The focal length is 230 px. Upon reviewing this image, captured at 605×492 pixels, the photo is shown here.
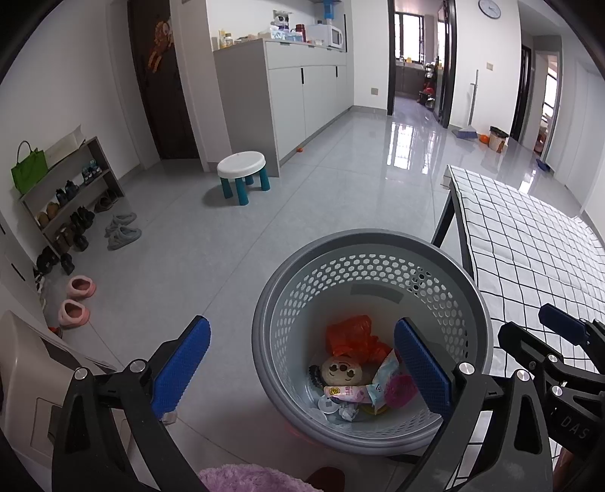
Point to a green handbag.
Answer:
(28, 170)

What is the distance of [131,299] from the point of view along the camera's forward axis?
0.787 meters

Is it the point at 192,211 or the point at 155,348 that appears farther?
the point at 192,211

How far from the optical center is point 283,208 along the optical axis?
1.123 metres

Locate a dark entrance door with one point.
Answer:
(158,75)

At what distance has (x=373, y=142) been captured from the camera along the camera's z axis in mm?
1720

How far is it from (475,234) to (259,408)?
2.132 feet

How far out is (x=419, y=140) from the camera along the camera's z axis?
6.028 feet

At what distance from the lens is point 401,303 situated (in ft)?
1.142

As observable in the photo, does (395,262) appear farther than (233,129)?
No

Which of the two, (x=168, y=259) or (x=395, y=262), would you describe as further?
(x=168, y=259)

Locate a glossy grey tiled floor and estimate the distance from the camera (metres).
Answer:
[340, 181], 1.282 metres

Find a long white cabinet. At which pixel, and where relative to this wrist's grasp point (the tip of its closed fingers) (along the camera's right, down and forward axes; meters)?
(302, 83), offset (-0.002, -1.159, 1.111)

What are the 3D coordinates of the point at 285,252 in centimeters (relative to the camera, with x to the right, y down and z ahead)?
(-7.0, -0.3, 92.2)

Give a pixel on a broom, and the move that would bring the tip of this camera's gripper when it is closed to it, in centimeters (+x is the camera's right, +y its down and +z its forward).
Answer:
(469, 128), offset (196.2, -150.4, 178.7)

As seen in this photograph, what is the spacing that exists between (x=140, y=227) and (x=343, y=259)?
1.318 meters

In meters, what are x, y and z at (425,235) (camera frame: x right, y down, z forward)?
(0.565, -0.080, 0.959)

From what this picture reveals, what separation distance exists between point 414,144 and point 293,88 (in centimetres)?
122.4

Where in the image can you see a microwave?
[331,35]

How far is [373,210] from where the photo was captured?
109.2 cm

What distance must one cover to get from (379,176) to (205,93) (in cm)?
119.7

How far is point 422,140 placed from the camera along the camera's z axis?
72.19 inches

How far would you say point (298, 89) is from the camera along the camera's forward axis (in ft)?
3.977
